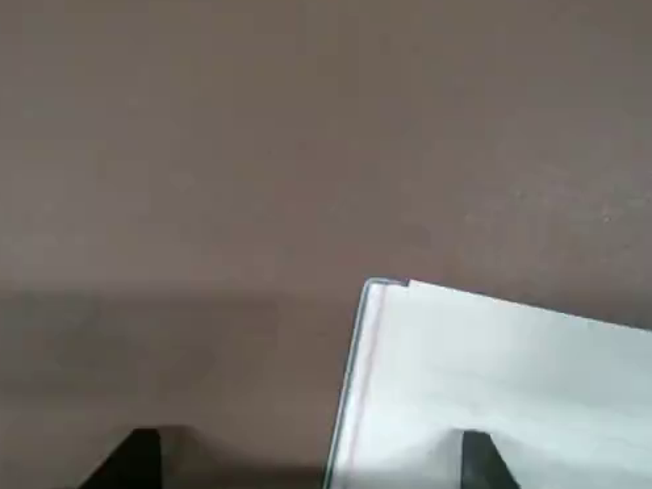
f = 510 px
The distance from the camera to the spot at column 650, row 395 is 0.134 m.
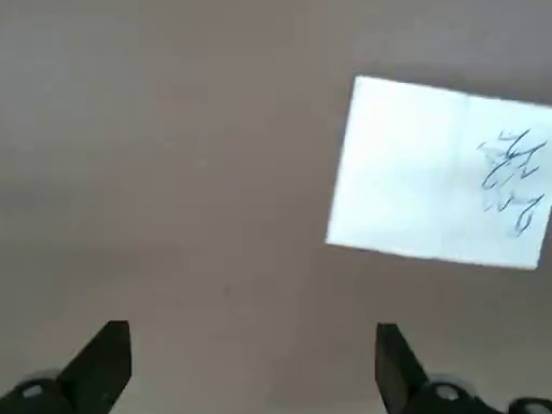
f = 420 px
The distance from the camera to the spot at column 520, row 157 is 0.519 m.
